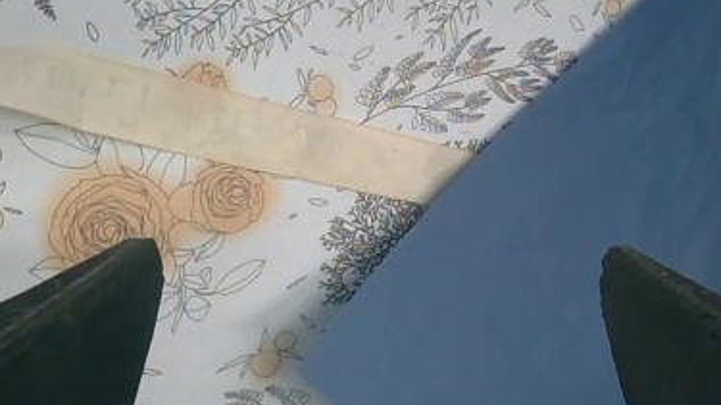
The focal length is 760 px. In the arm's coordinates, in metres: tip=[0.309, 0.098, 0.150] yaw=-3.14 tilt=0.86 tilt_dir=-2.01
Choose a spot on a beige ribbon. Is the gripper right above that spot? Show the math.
Beige ribbon: at (81, 91)
Where the gripper would land: (213, 178)
Offset right in the picture ≈ -0.043 m
Offset up in the picture ≈ 0.031 m
Picture right, in the arm's axes = (cos(yaw), sin(yaw)) = (cos(-3.14), sin(-3.14)) = (-1.000, -0.002)
Picture up, in the arm's axes = (-sin(yaw), cos(yaw)) = (0.002, -1.000)
Move = offset right × picture right + offset up × picture up = -0.043 × (-1.000, -0.002) + 0.031 × (0.002, -1.000) = (0.043, -0.031) m
Target = tip + move = (0.309, 0.098) + (0.043, -0.031) = (0.352, 0.067) m
Length of the move = √(0.043² + (-0.031)²) = 0.053 m
Lined up (within 0.02 m)? 0.053 ≥ 0.02, so no
